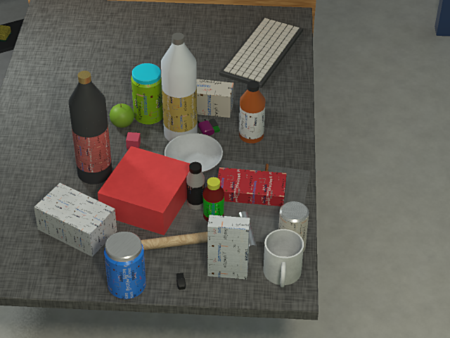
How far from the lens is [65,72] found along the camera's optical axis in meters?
2.849

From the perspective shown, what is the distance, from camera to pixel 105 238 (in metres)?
2.369

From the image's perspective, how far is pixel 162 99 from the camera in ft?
8.713

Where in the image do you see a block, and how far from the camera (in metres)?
(133, 140), 2.593 metres

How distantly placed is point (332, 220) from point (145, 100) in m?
0.999

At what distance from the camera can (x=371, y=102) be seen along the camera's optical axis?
3.822 metres

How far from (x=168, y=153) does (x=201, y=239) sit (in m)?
0.305

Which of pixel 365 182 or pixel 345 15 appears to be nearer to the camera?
pixel 365 182

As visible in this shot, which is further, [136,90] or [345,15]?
[345,15]

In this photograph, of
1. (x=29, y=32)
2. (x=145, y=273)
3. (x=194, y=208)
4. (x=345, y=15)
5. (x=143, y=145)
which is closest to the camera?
(x=145, y=273)

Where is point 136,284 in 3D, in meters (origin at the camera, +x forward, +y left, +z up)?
(2.226, 0.196, -0.253)

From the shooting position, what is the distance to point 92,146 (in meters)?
2.436

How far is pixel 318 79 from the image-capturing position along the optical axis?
391.8 centimetres

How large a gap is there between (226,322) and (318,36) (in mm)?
1510

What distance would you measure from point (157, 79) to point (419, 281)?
1138mm

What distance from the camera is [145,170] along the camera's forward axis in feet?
8.025

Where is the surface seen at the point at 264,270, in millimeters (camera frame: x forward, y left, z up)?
(2299, -90, -230)

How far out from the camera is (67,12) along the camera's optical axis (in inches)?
120.55
